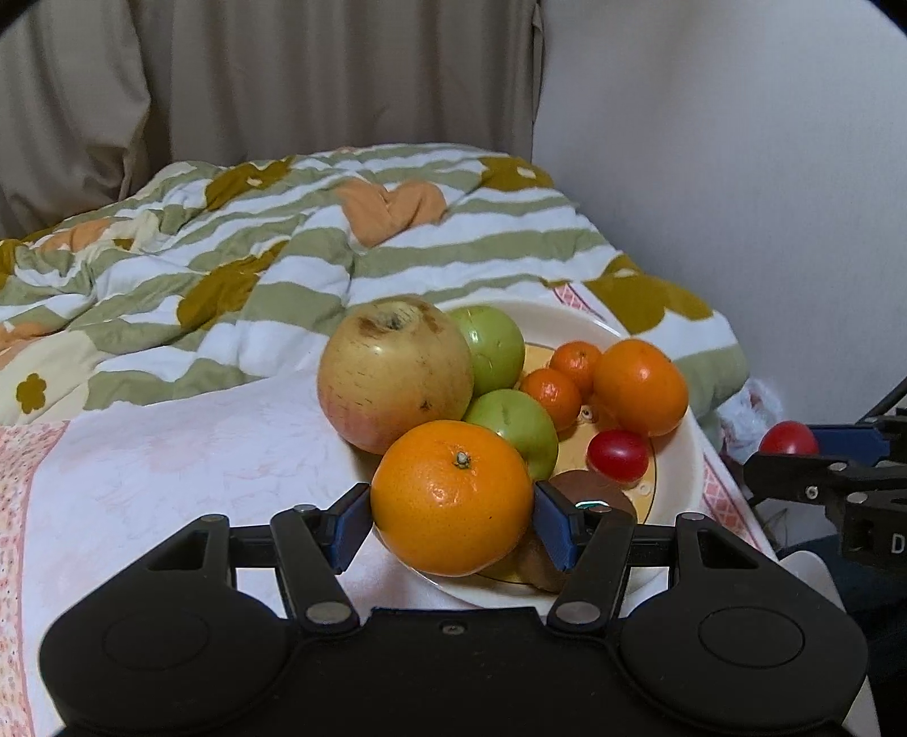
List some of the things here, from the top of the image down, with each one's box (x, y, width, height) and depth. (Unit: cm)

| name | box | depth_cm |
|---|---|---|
| striped blanket | [0, 145, 745, 280] | 60.2 |
| brown round fruit | [317, 297, 156, 157] | 16.8 |
| white plate | [413, 298, 291, 318] | 21.1 |
| green fruit | [449, 305, 76, 92] | 23.4 |
| clear plastic bag | [717, 379, 68, 85] | 62.9 |
| green fruit | [463, 389, 96, 92] | 19.6 |
| brown round fruit | [511, 469, 126, 124] | 16.8 |

